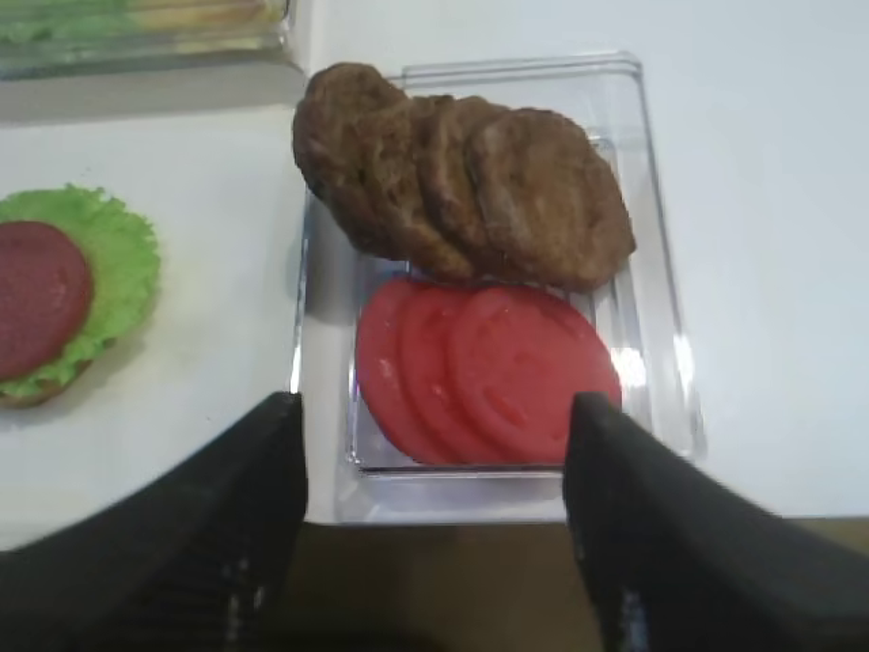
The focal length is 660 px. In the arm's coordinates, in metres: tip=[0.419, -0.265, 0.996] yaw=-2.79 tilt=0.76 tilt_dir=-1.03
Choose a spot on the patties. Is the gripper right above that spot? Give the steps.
Patties: pixel (462, 184)
Spot straight below the gripper: (502, 509)
Error right in the image ≈ -0.009 m
Error up in the image ≈ 0.129 m
Image right, in the arm's axes = (cos(yaw), sin(yaw)) = (cos(-2.79), sin(-2.79)) = (-0.939, -0.344)
Image up, in the arm's axes = (-sin(yaw), cos(yaw)) = (0.344, -0.939)
Move = error right × image right + error up × image up = -0.009 × (-0.939, -0.344) + 0.129 × (0.344, -0.939) = (0.053, -0.118) m
Goal = tip + move = (0.419, -0.265) + (0.053, -0.118) = (0.472, -0.383) m
Distance to move = √(0.053² + (-0.118)²) = 0.129 m
Lined up (within 0.02 m)? 0.129 ≥ 0.02, so no
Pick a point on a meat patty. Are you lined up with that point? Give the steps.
Meat patty: pixel (550, 197)
Spot straight below the gripper: (502, 509)
Error right in the image ≈ 0.028 m
Error up in the image ≈ 0.128 m
Image right, in the arm's axes = (cos(yaw), sin(yaw)) = (cos(-2.79), sin(-2.79)) = (-0.939, -0.344)
Image up, in the arm's axes = (-sin(yaw), cos(yaw)) = (0.344, -0.939)
Move = error right × image right + error up × image up = 0.028 × (-0.939, -0.344) + 0.128 × (0.344, -0.939) = (0.018, -0.130) m
Goal = tip + move = (0.419, -0.265) + (0.018, -0.130) = (0.437, -0.395) m
Distance to move = √(0.018² + (-0.130)²) = 0.131 m
Lined up (within 0.02 m)? 0.131 ≥ 0.02, so no
